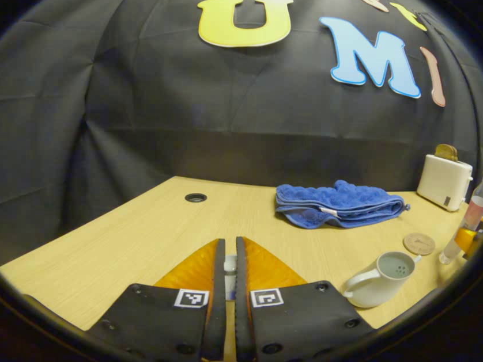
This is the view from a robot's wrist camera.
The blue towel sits 359 mm from the camera.
